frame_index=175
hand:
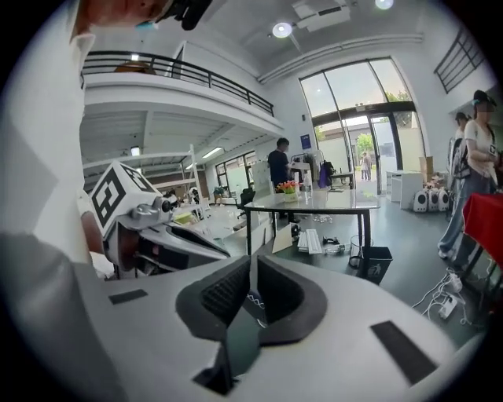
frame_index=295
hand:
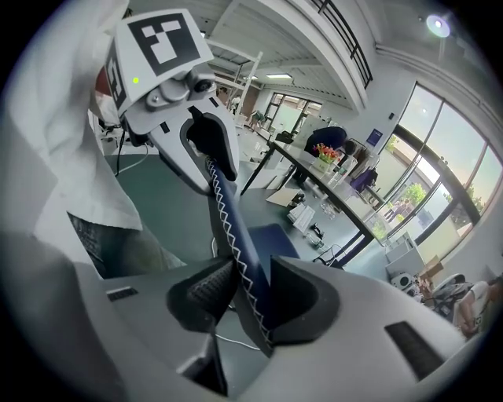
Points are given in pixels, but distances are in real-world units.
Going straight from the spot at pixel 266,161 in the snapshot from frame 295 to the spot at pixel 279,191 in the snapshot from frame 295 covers 0.73 meters.
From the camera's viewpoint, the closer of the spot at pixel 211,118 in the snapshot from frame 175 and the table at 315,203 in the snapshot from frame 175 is the table at 315,203 in the snapshot from frame 175.
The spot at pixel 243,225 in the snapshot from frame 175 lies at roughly 3.06 meters from the camera.
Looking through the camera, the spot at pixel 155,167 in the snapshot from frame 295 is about 1.25 meters away.
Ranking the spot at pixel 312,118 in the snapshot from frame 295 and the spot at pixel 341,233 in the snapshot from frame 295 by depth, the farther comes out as the spot at pixel 312,118 in the snapshot from frame 295.
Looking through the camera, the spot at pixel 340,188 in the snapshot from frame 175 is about 3.24 meters away.
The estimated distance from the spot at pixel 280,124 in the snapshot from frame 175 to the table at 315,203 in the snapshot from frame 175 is 3.83 meters.
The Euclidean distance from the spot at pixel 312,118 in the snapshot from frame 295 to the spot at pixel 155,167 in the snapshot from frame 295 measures 4.41 meters.
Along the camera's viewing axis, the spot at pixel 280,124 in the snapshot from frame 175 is 3.68 meters out.
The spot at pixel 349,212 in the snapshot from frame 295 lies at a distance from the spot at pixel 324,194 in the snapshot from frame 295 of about 2.11 meters.
